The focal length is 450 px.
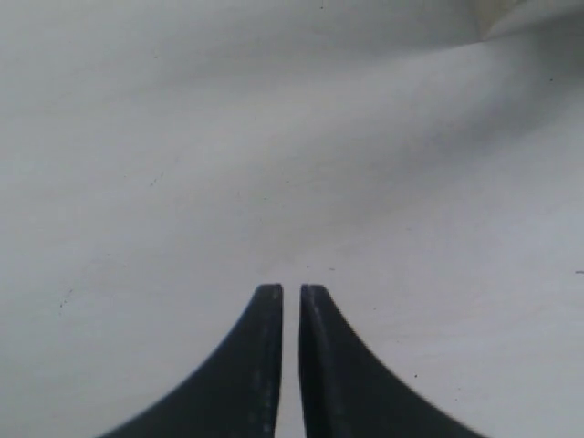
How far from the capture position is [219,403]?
0.066 metres

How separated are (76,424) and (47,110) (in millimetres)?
250

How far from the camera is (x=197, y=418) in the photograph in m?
0.061

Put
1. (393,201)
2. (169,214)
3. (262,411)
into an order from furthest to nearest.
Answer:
(169,214) → (393,201) → (262,411)

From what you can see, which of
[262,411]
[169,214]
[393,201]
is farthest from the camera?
[169,214]

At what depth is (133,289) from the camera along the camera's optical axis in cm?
34.9

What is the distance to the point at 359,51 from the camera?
31.6cm

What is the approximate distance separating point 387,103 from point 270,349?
25.7 centimetres

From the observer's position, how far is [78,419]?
36.0cm

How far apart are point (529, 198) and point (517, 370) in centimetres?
11.5

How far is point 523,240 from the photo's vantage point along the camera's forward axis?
299mm

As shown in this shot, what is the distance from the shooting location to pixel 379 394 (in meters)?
0.070

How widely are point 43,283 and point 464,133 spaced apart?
0.340 metres

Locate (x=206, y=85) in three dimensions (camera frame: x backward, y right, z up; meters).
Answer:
(-0.336, -0.062, 0.085)

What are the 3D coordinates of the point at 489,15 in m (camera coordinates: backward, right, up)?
(-0.275, 0.121, 0.111)

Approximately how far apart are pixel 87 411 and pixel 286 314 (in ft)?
0.593

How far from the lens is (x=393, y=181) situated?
1.029 ft

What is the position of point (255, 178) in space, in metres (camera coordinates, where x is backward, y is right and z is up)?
(-0.331, -0.025, 0.015)

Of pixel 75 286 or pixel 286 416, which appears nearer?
pixel 286 416

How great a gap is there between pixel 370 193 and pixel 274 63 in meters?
0.118

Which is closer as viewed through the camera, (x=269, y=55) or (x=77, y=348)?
(x=269, y=55)

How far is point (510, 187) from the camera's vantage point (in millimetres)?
300
